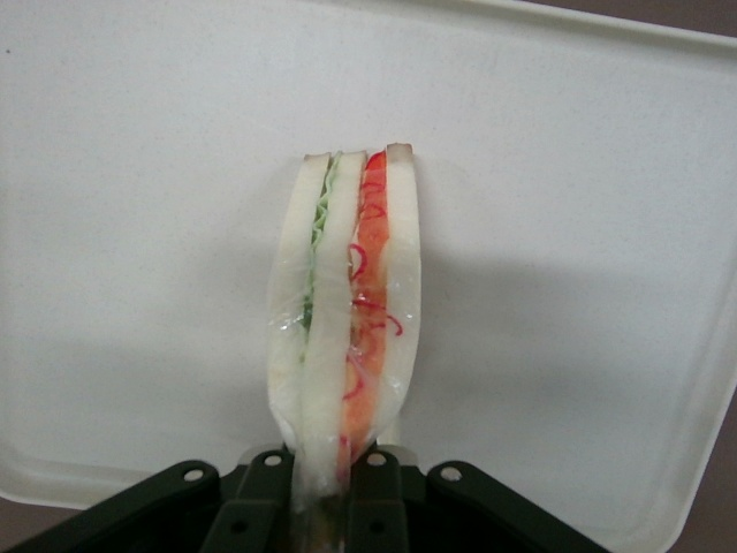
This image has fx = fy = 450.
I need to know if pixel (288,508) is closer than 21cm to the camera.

yes

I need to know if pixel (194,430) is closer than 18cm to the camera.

no

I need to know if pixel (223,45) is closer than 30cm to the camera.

yes

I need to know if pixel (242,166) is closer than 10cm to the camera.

no

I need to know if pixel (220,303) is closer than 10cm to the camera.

no

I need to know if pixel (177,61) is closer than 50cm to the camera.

yes

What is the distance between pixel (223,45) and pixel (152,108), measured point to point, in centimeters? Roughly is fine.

approximately 4cm

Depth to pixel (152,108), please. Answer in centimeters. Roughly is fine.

approximately 20cm

